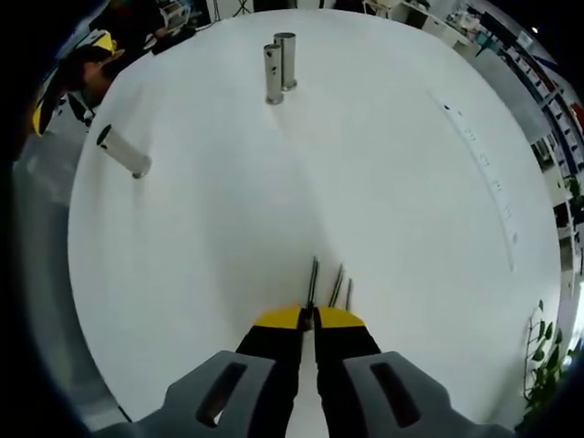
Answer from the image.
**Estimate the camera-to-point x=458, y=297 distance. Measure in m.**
0.127 meters.

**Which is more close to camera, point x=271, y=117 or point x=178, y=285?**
Point x=178, y=285.

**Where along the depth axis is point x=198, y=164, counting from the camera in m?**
0.141 meters.

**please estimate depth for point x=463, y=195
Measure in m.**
0.153 meters.

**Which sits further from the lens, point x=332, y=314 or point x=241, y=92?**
Point x=241, y=92.

